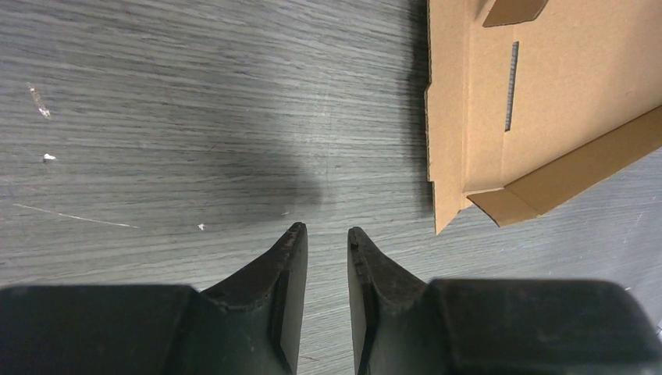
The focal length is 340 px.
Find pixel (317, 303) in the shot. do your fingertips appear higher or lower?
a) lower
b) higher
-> b
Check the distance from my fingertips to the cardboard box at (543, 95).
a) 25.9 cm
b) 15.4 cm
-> b
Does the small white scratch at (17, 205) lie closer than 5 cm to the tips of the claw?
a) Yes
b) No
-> b
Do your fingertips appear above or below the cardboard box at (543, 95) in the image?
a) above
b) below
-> b
